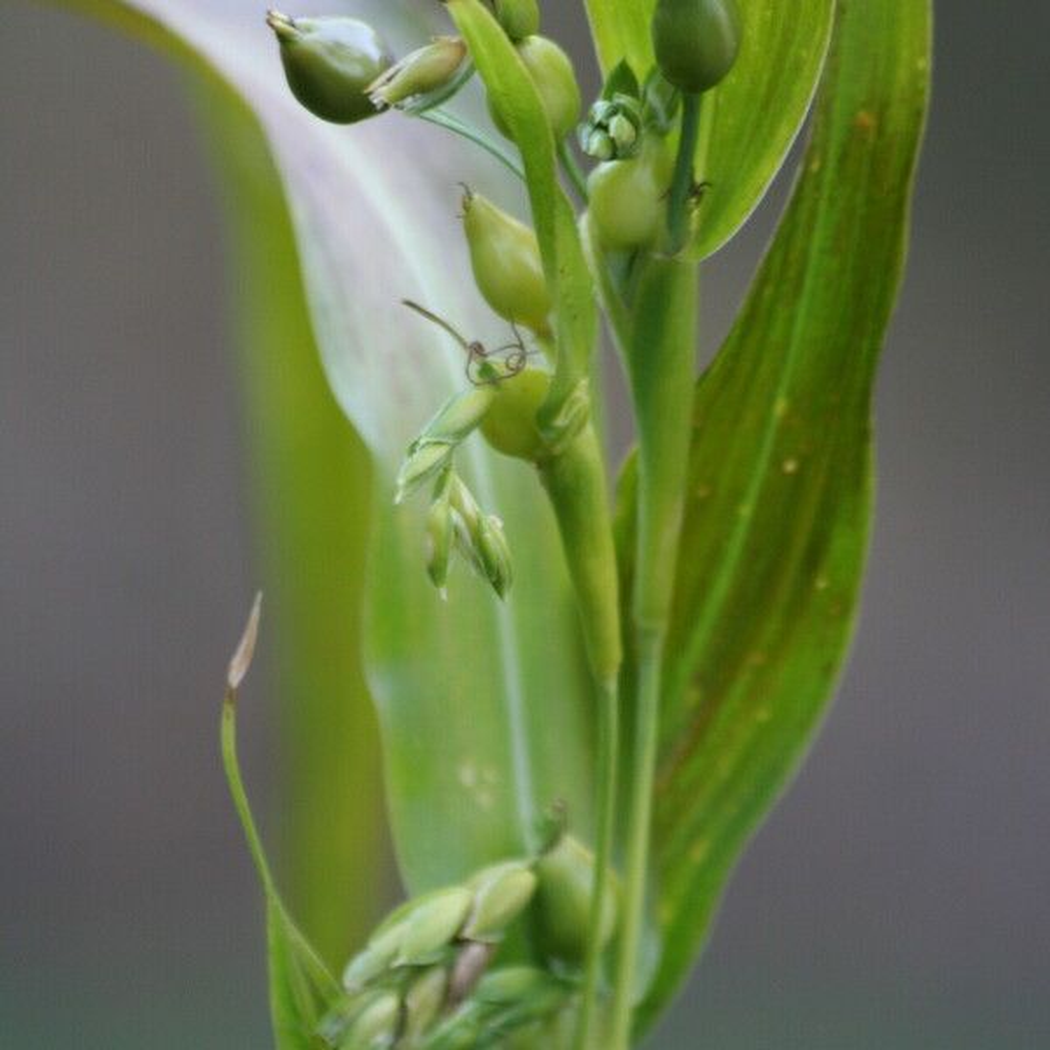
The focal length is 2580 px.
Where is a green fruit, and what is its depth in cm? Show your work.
Location: (506, 265)
Edges: (469, 191), (543, 335)
Apparent size = sqrt((543 - 469)**2 + (335 - 191)**2) = 162 px
True size ~ 1.1 cm
Depth = focal length * true size / apparent size = 2580 * 1.1 / 162 = 17.5 cm
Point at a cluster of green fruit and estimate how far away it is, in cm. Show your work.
Location: (461, 951)
Edges: (324, 1042), (611, 902)
Apparent size = sqrt((611 - 324)**2 + (1042 - 902)**2) = 319 px
True size ~ 2.2 cm
Depth = focal length * true size / apparent size = 2580 * 2.2 / 319 = 17.8 cm
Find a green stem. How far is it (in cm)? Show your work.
Location: (639, 833)
Edges: (622, 1047), (653, 627)
Apparent size = sqrt((653 - 622)**2 + (1047 - 627)**2) = 421 px
True size ~ 3.0 cm
Depth = focal length * true size / apparent size = 2580 * 3.0 / 421 = 18.4 cm
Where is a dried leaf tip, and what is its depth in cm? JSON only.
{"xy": [245, 648], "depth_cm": 17.0}
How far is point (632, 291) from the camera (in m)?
0.172
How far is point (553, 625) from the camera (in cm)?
21.0
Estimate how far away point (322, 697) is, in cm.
25.5
